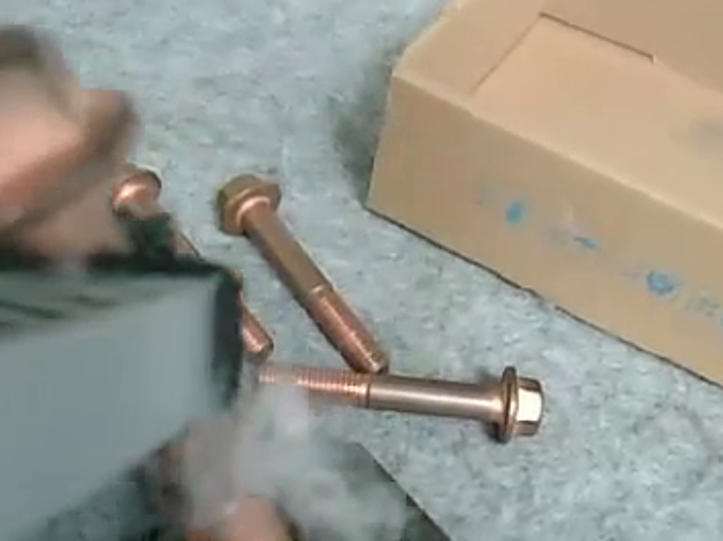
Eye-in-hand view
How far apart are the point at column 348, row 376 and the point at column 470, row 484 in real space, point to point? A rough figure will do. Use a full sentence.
The point at column 348, row 376 and the point at column 470, row 484 sit about 4 centimeters from each other.
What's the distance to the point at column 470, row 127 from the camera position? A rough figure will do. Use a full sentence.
The camera is separated from the point at column 470, row 127 by 26 centimeters.
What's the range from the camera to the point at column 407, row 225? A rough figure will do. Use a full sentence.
The distance between the camera and the point at column 407, row 225 comes out to 29 centimeters.
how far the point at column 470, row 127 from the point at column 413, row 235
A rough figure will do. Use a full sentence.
The point at column 413, row 235 lies at a distance from the point at column 470, row 127 of about 5 centimeters.
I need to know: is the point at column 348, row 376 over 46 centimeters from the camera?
No.
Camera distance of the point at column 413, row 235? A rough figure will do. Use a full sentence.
Looking through the camera, the point at column 413, row 235 is about 30 centimeters away.
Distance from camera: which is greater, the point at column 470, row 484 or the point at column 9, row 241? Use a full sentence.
From the camera's viewpoint, the farther of the point at column 470, row 484 and the point at column 9, row 241 is the point at column 470, row 484.
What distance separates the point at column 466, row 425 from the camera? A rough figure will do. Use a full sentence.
By my estimate, the point at column 466, row 425 is 25 centimeters from the camera.
